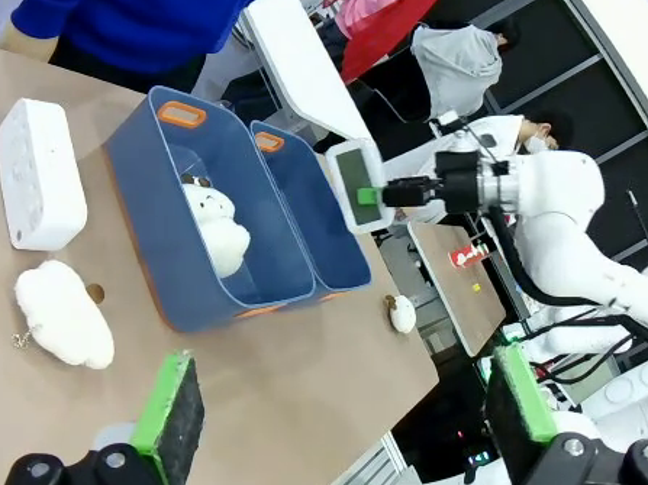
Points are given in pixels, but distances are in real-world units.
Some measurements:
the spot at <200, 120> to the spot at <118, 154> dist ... 14 centimeters
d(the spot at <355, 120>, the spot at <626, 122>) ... 275 centimeters
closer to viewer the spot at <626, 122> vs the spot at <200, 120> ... The spot at <200, 120>
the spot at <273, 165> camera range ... 90 centimeters
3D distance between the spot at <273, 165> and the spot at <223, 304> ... 44 centimeters
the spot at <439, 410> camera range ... 235 centimeters
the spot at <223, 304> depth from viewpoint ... 51 centimeters
